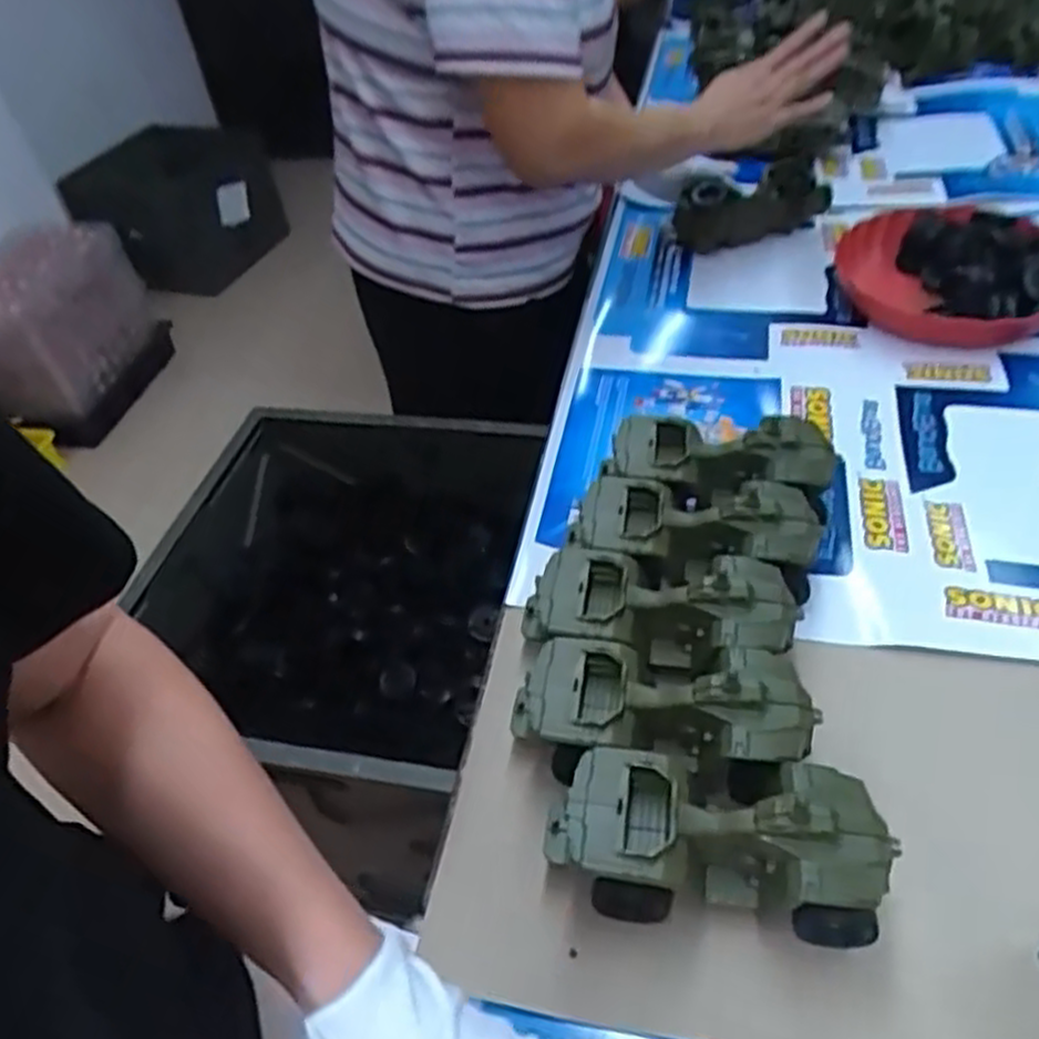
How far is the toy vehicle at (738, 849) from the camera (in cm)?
49.2
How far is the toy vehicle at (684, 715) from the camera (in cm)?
55.1
